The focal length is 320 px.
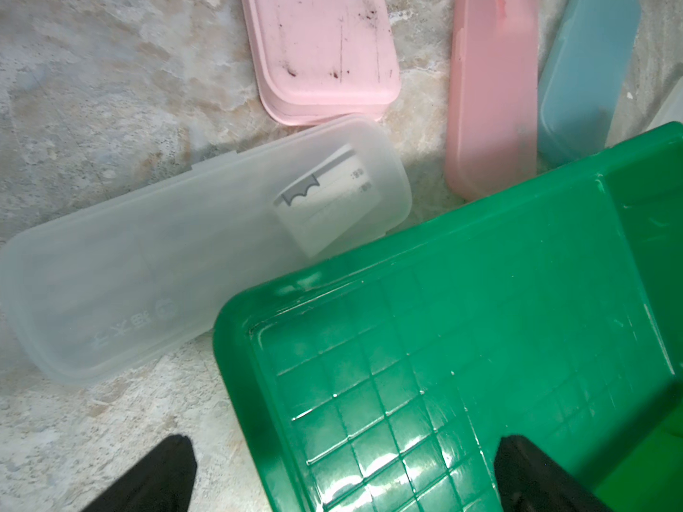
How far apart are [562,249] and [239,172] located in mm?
250

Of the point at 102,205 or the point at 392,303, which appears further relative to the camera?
the point at 392,303

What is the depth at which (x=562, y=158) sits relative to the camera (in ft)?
0.931

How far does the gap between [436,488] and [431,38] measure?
12.16 inches

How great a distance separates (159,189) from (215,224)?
0.032 metres

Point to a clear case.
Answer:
(200, 247)

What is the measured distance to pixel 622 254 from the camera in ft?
0.901

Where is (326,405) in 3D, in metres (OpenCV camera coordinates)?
(-0.009, 0.084, 0.187)

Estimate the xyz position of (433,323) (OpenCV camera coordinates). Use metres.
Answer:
(0.062, 0.043, 0.213)

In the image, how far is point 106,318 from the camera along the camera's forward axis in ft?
0.536

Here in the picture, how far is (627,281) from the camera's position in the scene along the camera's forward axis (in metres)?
0.273

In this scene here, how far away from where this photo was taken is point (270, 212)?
193 mm

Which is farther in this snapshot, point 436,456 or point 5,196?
point 436,456

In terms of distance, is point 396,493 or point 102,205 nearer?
point 102,205

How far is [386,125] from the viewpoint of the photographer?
235mm

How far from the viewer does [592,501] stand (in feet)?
0.214

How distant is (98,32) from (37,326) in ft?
0.494

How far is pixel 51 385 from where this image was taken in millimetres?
153
